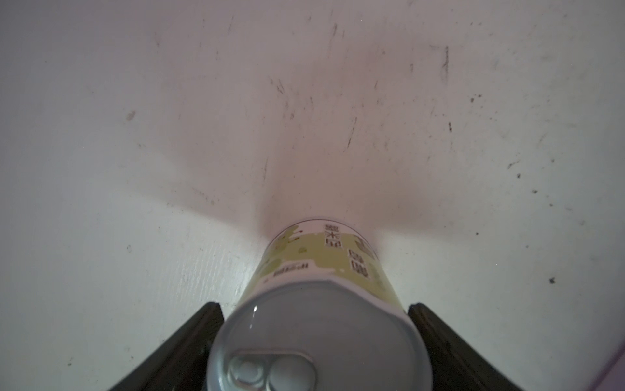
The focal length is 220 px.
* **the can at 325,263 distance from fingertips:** 3 centimeters
